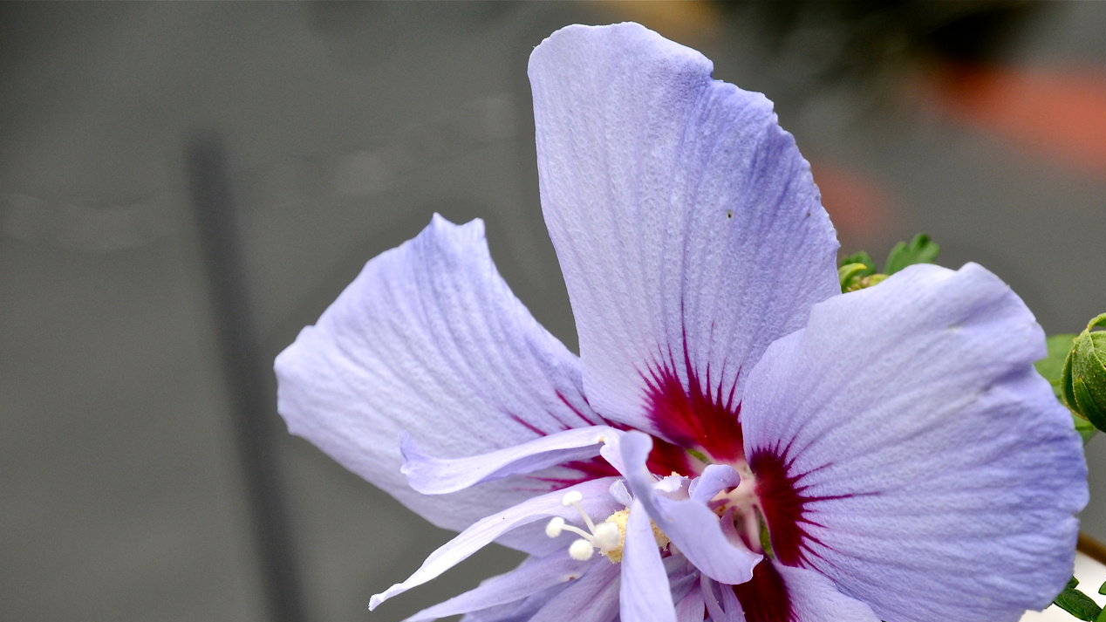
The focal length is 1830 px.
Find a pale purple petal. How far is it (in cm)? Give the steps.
Position in the image: (672, 223)
Opposite edges: (617, 27), (732, 457)
Size in the image = √((732 - 617)² + (457 - 27)²) = 445 px
Real size ≈ 5.5 cm
Distance = focal length · real size / size in the image = 1830 · 5.5 / 445 = 22.6 cm
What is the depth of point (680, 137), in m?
0.22
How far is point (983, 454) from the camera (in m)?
0.21
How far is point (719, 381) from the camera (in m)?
0.24
